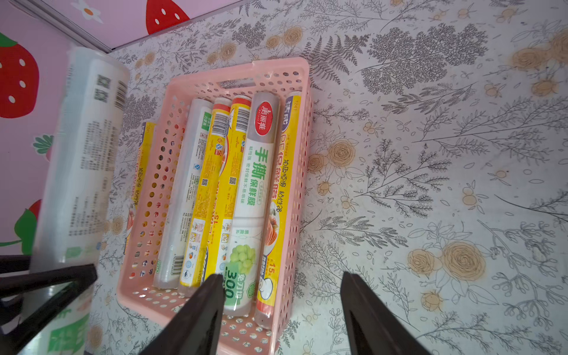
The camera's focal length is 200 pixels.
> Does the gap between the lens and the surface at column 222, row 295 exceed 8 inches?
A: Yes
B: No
B: No
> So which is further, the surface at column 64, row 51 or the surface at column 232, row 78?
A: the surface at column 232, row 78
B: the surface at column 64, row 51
B: the surface at column 64, row 51
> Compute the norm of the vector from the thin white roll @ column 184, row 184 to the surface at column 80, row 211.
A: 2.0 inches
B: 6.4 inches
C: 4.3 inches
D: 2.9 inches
B: 6.4 inches
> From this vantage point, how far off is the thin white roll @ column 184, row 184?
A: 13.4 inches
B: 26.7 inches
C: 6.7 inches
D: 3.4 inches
A: 13.4 inches
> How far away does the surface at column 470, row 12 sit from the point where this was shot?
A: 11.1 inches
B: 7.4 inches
A: 11.1 inches
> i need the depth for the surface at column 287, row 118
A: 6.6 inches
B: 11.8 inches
B: 11.8 inches
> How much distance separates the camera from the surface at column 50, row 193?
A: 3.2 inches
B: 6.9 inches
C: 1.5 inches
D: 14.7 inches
B: 6.9 inches
